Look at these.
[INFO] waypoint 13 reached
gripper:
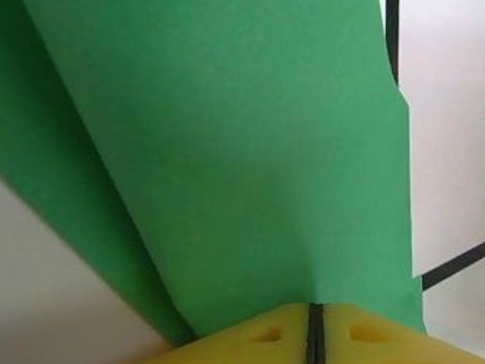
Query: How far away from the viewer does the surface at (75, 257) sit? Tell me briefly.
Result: 73 millimeters, roughly.
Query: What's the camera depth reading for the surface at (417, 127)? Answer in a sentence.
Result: I'd estimate 110 millimeters.
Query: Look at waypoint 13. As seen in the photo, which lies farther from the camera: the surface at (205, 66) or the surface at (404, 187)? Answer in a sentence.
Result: That would be the surface at (404, 187).
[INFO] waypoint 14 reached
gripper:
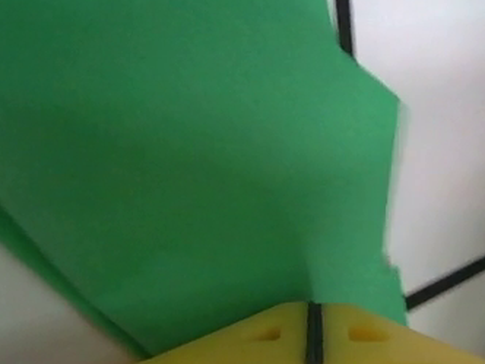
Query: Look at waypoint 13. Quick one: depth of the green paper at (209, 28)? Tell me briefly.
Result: Close to 72 millimeters.
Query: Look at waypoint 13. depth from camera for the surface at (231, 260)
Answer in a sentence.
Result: It's about 83 millimeters away.
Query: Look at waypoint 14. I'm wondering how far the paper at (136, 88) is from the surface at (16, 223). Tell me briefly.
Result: Around 22 millimeters, point to point.
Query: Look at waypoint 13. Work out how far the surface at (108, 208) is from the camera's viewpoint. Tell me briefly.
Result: 73 millimeters, roughly.
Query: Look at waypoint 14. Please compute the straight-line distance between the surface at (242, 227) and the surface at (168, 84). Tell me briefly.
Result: About 24 millimeters apart.
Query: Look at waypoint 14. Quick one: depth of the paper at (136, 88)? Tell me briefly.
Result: About 77 millimeters.
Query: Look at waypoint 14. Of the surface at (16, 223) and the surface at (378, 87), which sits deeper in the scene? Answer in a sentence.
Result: The more distant is the surface at (378, 87).
